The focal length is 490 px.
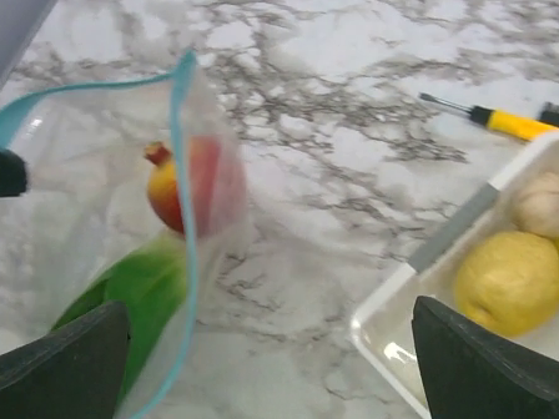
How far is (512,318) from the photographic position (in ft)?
1.043

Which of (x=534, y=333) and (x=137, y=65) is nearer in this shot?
(x=534, y=333)

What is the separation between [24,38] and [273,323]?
54.5 centimetres

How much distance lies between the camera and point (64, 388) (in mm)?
103

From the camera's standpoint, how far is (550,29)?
0.466 m

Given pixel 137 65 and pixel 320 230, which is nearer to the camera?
pixel 320 230

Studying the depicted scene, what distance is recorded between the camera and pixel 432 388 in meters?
0.124

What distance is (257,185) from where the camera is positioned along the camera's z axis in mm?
475

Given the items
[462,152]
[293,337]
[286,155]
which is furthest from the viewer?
[286,155]

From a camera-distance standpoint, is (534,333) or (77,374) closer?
(77,374)

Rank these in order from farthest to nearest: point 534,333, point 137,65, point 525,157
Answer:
point 137,65, point 534,333, point 525,157

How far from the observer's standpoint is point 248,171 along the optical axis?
484 millimetres

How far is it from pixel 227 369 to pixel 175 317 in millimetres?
99

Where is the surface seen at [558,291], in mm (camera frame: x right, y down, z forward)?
(188, 55, 321)

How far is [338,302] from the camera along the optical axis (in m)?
0.411

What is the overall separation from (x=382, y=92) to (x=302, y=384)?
284mm

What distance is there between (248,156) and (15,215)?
267mm

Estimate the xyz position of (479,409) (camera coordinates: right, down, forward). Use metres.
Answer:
(0.040, 0.040, 0.093)

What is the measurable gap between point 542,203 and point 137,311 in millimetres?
286

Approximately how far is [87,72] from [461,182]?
439 mm

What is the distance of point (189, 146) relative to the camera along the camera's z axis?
0.234m

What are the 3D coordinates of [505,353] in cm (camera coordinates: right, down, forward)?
(4.5, 2.9, 9.4)

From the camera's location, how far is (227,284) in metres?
0.443
